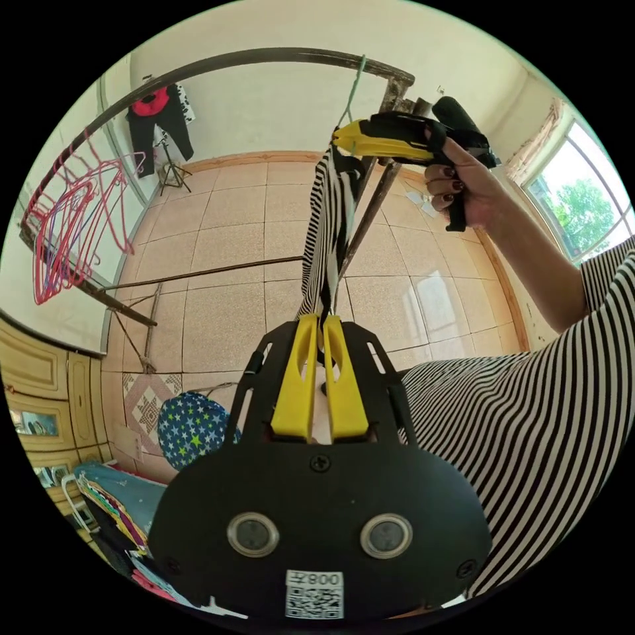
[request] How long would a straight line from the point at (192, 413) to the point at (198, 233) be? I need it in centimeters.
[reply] approx. 116.5 cm
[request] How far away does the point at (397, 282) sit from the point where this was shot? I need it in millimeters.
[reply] approx. 1141 mm
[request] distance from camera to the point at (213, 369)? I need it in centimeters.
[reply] approx. 85.7 cm
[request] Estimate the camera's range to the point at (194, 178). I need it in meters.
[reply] approx. 1.169 m
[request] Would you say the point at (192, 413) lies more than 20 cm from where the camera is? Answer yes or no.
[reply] yes
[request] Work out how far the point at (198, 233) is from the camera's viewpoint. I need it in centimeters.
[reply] approx. 103.6 cm
